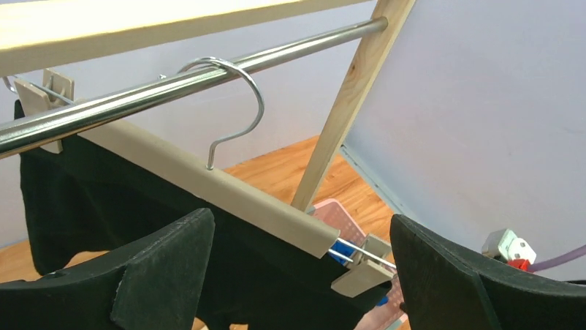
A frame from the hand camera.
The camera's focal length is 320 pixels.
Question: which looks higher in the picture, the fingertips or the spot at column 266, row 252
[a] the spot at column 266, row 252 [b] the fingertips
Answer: b

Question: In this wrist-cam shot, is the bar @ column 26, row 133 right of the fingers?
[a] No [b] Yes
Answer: a

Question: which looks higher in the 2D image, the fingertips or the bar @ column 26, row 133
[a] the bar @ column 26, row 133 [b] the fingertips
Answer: a

